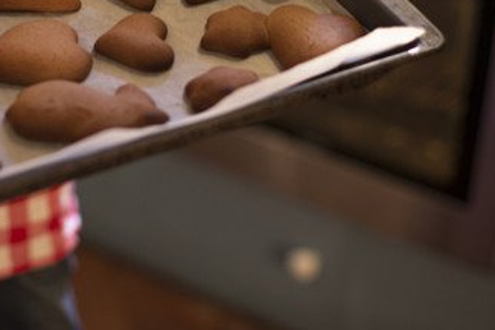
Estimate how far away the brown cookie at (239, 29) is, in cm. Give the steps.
Opposite edges: (200, 44), (269, 44)
Physical size: about 4.8 cm
Apparent size = 269 - 200 = 69 px
Focal length: about 1360 px
Depth = focal length * physical size / apparent size = 1360 * 4.8 / 69 = 94.6 cm
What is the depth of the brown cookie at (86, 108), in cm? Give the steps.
Opposite edges: (5, 113), (166, 113)
Physical size: about 10.1 cm
Apparent size = 166 - 5 = 161 px
Depth = focal length * physical size / apparent size = 1360 * 10.1 / 161 = 85.3 cm
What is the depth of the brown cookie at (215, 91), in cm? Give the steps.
Opposite edges: (188, 107), (252, 70)
Physical size: about 4.9 cm
Apparent size = sqrt((252 - 188)^2 + (107 - 70)^2) = 74 px
Depth = focal length * physical size / apparent size = 1360 * 4.9 / 74 = 90.1 cm
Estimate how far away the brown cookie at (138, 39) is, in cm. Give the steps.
Opposite edges: (93, 50), (174, 50)
Physical size: about 5.5 cm
Apparent size = 174 - 93 = 81 px
Depth = focal length * physical size / apparent size = 1360 * 5.5 / 81 = 92.3 cm
